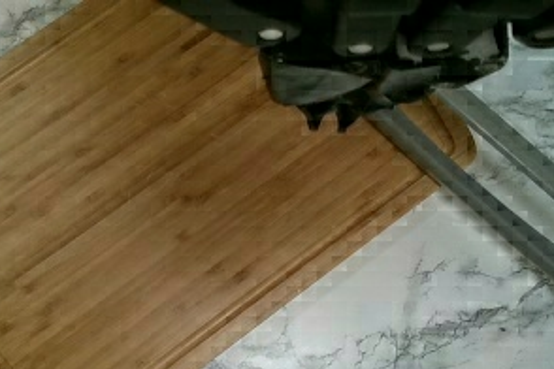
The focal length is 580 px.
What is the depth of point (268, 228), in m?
0.441
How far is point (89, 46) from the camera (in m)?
0.476
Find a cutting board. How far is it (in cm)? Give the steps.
Pixel: (130, 226)
Edges: (25, 43), (245, 333)
Apparent size = √((245 − 25)² + (333 − 43)²) = 364 px
Physical size ≈ 29.8 cm
Distance from the camera = focal length × physical size ÷ apparent size = 580 × 29.8 ÷ 364 = 47.5 cm
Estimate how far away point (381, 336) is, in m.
0.443
